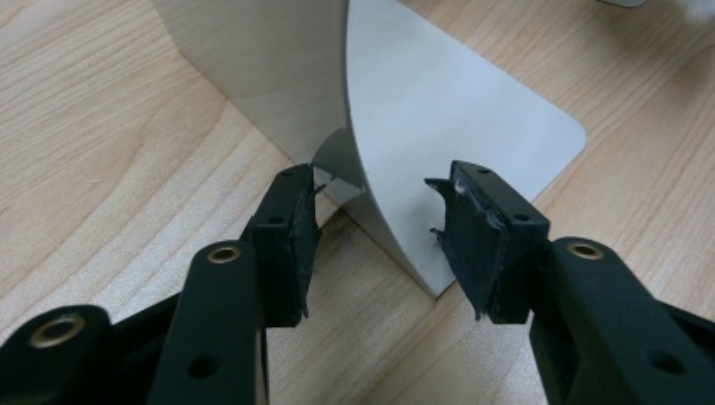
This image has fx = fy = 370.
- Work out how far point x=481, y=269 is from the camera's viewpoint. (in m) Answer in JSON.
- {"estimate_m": 0.074}
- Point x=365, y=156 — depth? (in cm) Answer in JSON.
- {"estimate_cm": 12.4}
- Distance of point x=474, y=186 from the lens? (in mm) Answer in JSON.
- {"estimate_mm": 79}
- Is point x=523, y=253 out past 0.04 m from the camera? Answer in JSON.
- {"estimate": true}
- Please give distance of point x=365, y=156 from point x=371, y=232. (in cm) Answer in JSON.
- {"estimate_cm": 3.0}
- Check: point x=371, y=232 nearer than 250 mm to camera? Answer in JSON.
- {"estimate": true}
